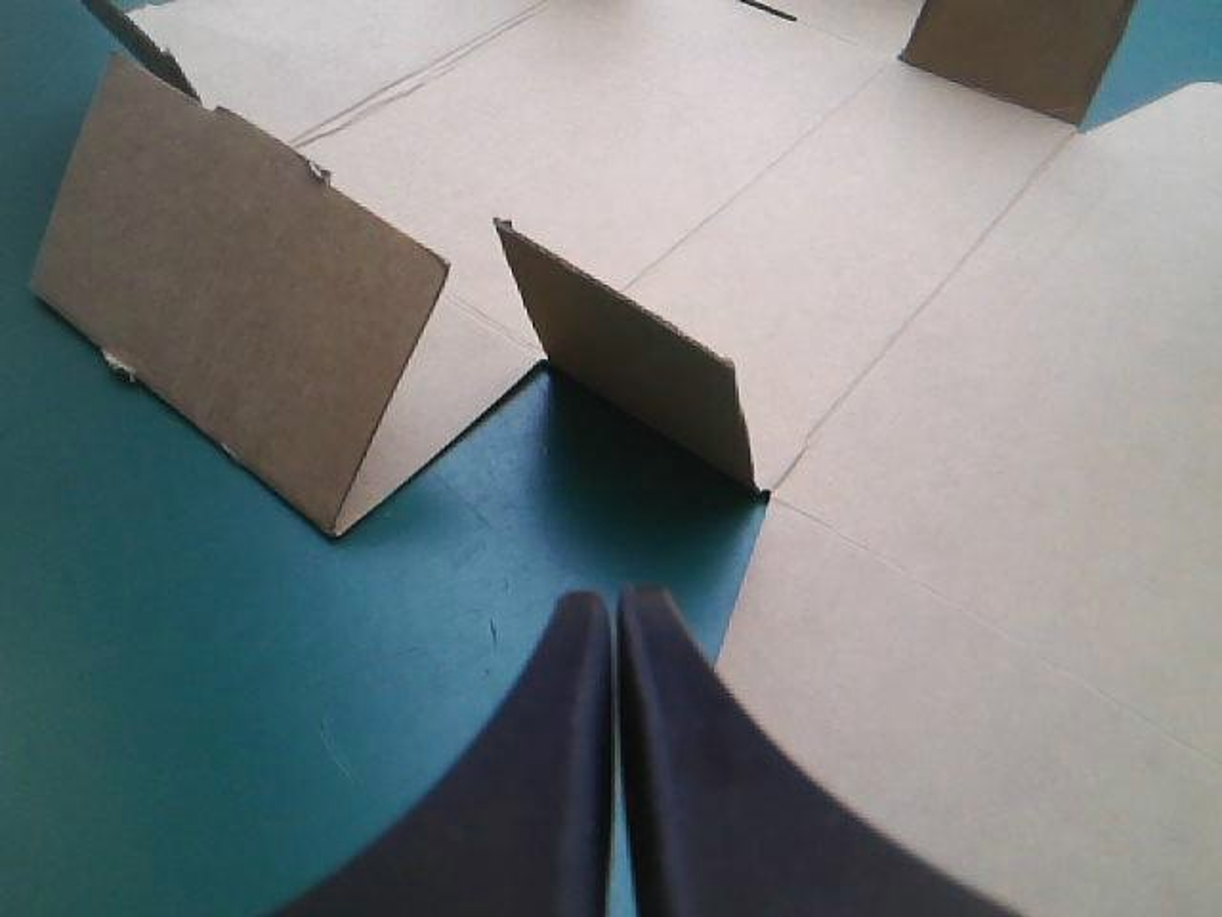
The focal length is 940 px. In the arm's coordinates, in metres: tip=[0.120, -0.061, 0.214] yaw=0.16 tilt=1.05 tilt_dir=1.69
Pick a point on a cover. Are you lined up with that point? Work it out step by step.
Cover: pixel (241, 287)
Spot straight below the gripper: below the image
Gap right in the image: about -0.118 m
Gap up in the image: about 0.191 m
Image right, in the arm's axes = (cos(yaw), sin(yaw)) = (cos(0.16), sin(0.16)) = (0.987, 0.159)
Image up, in the arm's axes = (-sin(yaw), cos(yaw)) = (-0.159, 0.987)
Move = gap right * image right + gap up * image up = -0.118 * (0.987, 0.159) + 0.191 * (-0.159, 0.987) = (-0.147, 0.170) m
Target = tip + move = (0.120, -0.061) + (-0.147, 0.170) = (-0.027, 0.109) m
Length of the move = sqrt((-0.147)^2 + 0.170^2) = 0.225 m
Lined up (within 0.02 m)? 0.225 >= 0.02, so no
